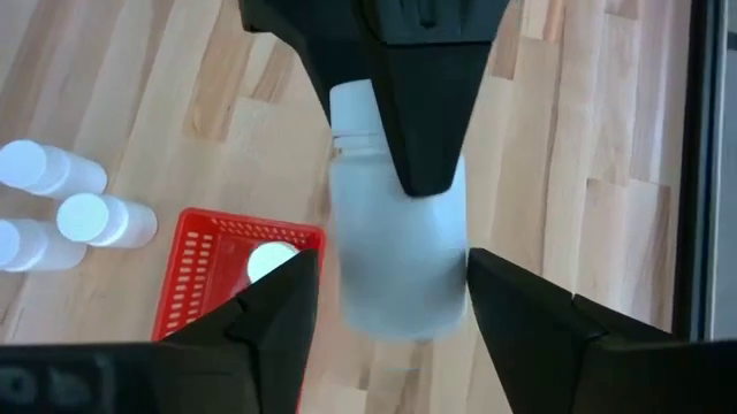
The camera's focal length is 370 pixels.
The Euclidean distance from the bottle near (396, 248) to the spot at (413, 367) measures 287 millimetres.
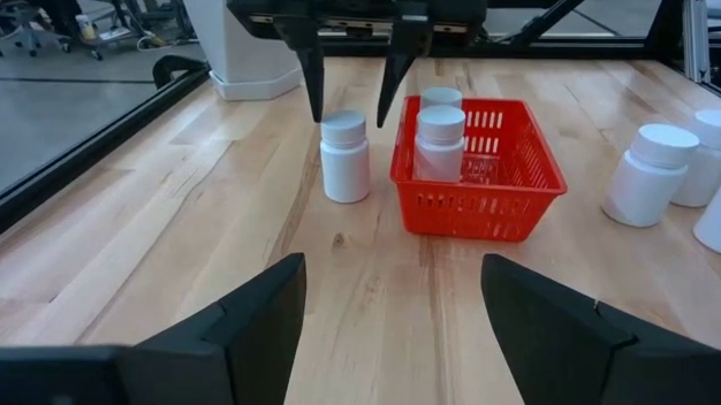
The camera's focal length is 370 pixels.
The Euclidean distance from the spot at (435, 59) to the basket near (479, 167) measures 355 millimetres.
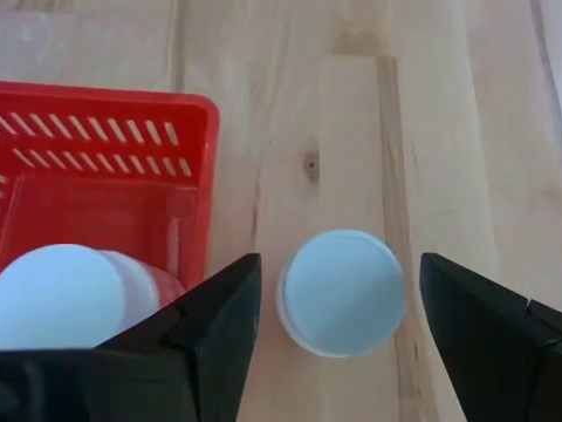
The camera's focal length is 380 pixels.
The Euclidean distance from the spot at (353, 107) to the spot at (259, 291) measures 136 millimetres.
